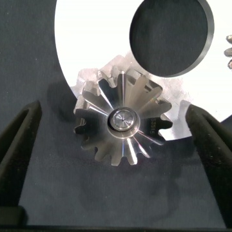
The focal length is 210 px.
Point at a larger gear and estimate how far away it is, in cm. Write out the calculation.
Position in the image: (123, 126)
Edge pixels: (80, 94), (163, 142)
Size in pixels = sqrt((163 - 80)^2 + (142 - 94)^2) = 96 px
Real size: about 5.1 cm
Distance from the camera = focal length * real size / size in pixels = 210 * 5.1 / 96 = 11.2 cm
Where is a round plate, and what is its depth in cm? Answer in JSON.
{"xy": [83, 38], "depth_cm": 12.6}
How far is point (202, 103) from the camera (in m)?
0.143
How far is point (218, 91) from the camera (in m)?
0.140
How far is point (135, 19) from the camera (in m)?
0.128
